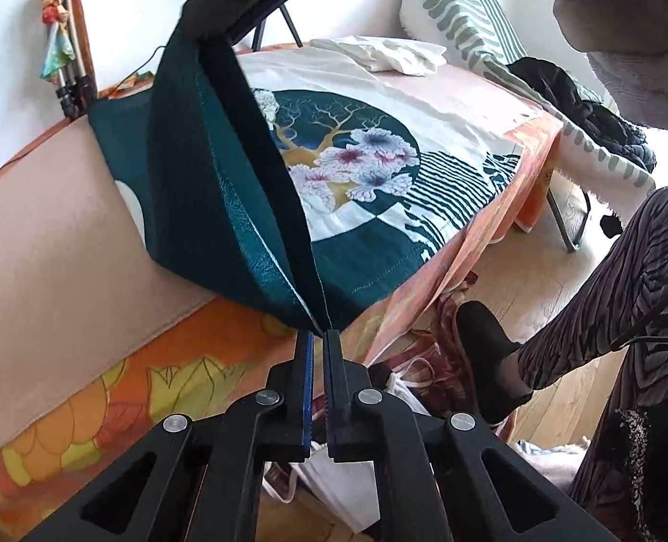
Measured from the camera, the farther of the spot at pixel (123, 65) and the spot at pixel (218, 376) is the spot at pixel (123, 65).
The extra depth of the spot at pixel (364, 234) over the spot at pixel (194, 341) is 5 cm.
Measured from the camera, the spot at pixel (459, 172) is 25 cm away.
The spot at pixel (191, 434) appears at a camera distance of 6 cm.
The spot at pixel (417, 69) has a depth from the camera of 45 cm.
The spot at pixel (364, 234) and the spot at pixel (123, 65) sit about 63 cm from each other.
